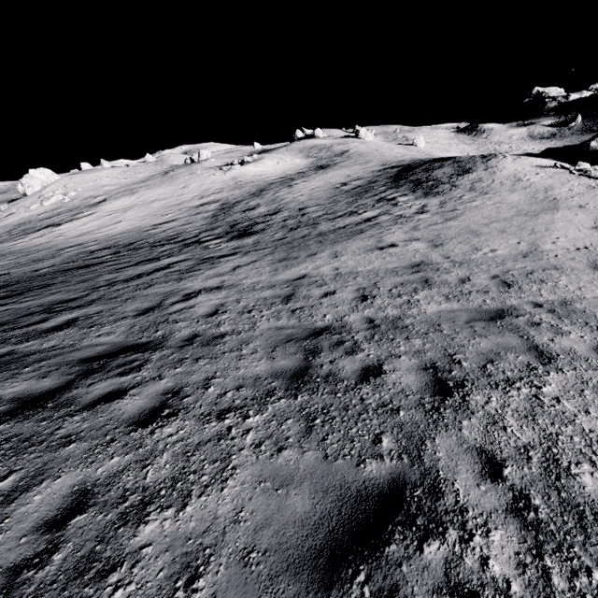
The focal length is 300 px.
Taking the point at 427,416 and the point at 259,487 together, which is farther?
the point at 427,416

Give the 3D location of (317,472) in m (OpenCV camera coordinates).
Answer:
(0.19, 1.81, 3.12)

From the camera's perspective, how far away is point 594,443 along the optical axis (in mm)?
3312

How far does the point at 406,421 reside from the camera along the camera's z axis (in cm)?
373

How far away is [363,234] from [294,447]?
12308 millimetres

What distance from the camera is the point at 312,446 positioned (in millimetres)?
3463

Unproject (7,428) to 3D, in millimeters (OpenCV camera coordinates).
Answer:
(-3979, 1763, 4074)

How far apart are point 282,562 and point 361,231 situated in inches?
562

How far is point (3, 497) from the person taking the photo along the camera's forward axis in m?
2.99

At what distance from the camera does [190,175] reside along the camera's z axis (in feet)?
131

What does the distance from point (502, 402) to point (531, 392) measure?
555 mm

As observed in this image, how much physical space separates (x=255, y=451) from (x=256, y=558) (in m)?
1.12

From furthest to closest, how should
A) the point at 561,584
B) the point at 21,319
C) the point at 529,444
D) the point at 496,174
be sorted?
the point at 496,174
the point at 21,319
the point at 529,444
the point at 561,584

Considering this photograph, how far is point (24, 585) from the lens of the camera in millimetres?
2258

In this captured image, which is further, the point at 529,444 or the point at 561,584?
the point at 529,444

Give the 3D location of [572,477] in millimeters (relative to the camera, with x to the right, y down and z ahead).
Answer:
(2667, 1746, 2918)

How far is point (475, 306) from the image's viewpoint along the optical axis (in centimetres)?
743

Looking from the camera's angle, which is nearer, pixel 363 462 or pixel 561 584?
pixel 561 584

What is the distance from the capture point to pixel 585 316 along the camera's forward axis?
21.5 ft

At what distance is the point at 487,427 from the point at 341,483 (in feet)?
6.31

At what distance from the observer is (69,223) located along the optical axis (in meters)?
29.3

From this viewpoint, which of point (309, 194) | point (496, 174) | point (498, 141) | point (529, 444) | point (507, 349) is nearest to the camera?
point (529, 444)

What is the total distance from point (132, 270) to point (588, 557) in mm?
14982
